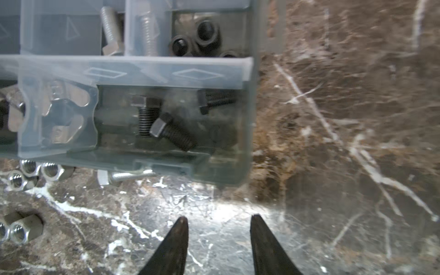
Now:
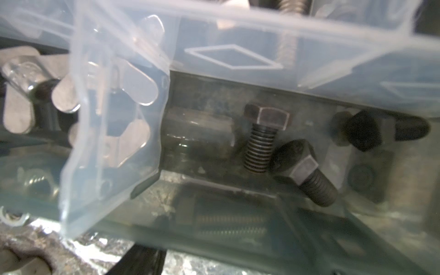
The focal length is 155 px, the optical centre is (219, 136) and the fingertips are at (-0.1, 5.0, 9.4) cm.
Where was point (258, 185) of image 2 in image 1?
[159, 146]
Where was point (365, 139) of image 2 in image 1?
[201, 106]
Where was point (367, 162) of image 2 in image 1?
[221, 120]
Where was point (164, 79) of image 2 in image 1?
[91, 90]
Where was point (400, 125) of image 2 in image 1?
[208, 96]
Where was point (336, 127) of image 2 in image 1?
[196, 101]
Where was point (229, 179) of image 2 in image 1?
[141, 144]
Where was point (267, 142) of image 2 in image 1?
[148, 116]
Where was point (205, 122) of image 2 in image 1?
[122, 111]
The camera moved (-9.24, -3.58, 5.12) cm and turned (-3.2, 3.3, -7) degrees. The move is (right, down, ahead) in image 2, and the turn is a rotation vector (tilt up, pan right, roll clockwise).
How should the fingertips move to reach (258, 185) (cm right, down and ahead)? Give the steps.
Match in image 1: (159, 146)
Lens distortion: small
Without the rotation = (159, 146) rotated by (3.2, -3.3, 7) degrees = (148, 129)
Parallax in x = 148 − 258 = -110 px
Pixels from centre = 148 − 219 = -71 px
Depth = (focal length × move right − pixels from centre × move ahead) / parallax = (155 × (-9.24) − (-71) × 5.12) / (-110) = (-1432.2 − (-363.52)) / (-110) = -1068.68 / (-110) = 9.7 cm
Right of the camera ≈ 2.4 cm
Down from the camera ≈ 2.9 cm
Offset = (right, down, depth) − fingertips = (2.4, 2.9, 9.7) − (-0.1, 5.0, 9.4) = (2.5, -2.1, 0.3) cm
Between the fingers? maybe
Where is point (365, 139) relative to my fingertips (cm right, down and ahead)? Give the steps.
Match in image 1: (201, 106)
Lens distortion: small
Without the rotation = (201, 106) rotated by (3.2, -3.3, 7) degrees = (196, 94)
Parallax in x = 196 − 365 = -169 px
Pixels from centre = 196 − 219 = -23 px
Depth = (focal length × move right − pixels from centre × move ahead) / parallax = (155 × (-9.24) − (-23) × 5.12) / (-169) = (-1432.2 − (-117.76)) / (-169) = -1314.44 / (-169) = 7.8 cm
Right of the camera = (x − centre x) × depth / focal length = (365 − 219) × 7.8 / 155 = 7.3 cm
Down from the camera = (y − centre y) × depth / focal length = (139 − 136) × 7.8 / 155 = 0.2 cm
Offset = (right, down, depth) − fingertips = (7.3, 0.2, 7.8) − (-0.1, 5.0, 9.4) = (7.4, -4.8, -1.6) cm
Between the fingers? no
